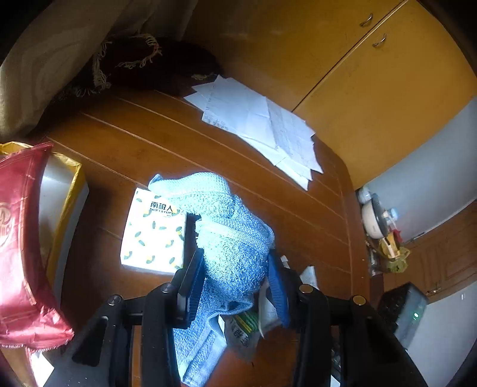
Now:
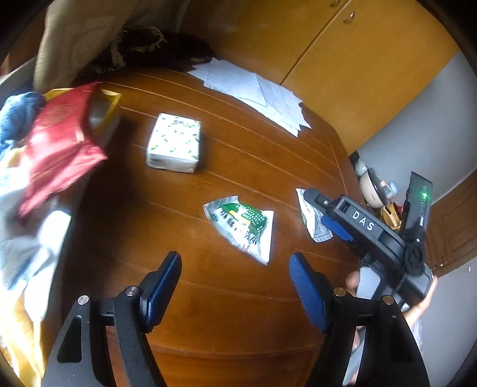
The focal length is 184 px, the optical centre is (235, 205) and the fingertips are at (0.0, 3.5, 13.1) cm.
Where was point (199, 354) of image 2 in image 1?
out of view
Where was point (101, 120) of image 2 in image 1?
[56, 221]
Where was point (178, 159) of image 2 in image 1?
[157, 272]
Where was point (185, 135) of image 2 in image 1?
[166, 232]
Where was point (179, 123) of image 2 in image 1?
[158, 210]
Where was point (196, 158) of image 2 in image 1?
[180, 268]
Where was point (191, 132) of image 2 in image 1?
[174, 225]
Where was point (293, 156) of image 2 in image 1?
[300, 221]
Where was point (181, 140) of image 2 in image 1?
[161, 240]
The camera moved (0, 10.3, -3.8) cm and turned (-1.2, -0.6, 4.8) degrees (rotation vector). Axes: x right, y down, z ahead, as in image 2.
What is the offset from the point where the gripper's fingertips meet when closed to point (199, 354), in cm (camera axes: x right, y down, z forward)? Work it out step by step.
In image 1: out of view, so can't triangulate
Depth ≈ 11.7 cm
Right of the camera ≈ -3.1 cm
Down from the camera ≈ 12.9 cm
Offset = (right, down, depth) − fingertips = (-3.1, 12.9, 11.7) − (0.0, 3.5, 13.1) = (-3.1, 9.4, -1.4) cm
Between the fingers? no
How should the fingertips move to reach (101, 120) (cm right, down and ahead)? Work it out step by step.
In image 1: (56, 221)
Lens distortion: too large to triangulate
Depth ≈ 13.1 cm
Right of the camera ≈ -13.3 cm
Down from the camera ≈ -8.5 cm
Offset = (right, down, depth) − fingertips = (-13.3, -8.5, 13.1) − (0.0, 3.5, 13.1) = (-13.3, -12.0, 0.0) cm
Between the fingers? no
